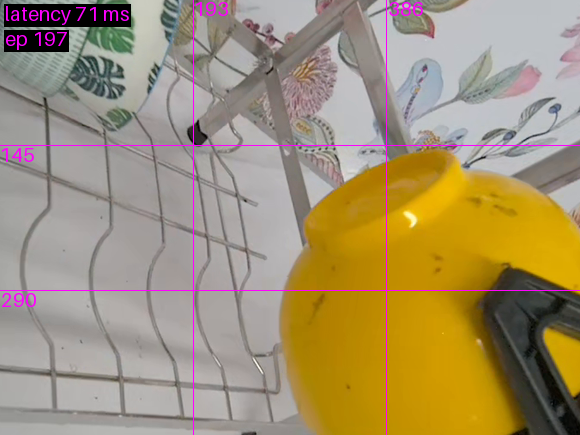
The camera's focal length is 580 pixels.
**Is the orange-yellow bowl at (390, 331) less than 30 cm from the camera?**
yes

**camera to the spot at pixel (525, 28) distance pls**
Close to 60.4 cm.

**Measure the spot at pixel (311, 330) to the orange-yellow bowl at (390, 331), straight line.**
It comes to 2.7 cm.

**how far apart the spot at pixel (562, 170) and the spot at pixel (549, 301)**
approx 14.1 cm

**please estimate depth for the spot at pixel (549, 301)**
Roughly 16.5 cm.

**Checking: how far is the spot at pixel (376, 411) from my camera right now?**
Maybe 17.3 cm.

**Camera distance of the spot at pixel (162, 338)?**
Its depth is about 33.5 cm.

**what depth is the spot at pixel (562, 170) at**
28.9 cm.

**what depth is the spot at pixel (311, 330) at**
About 18.5 cm from the camera.

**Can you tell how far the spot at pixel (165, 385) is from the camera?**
Looks like 32.0 cm.

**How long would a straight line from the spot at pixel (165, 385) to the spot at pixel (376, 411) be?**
I get 18.0 cm.

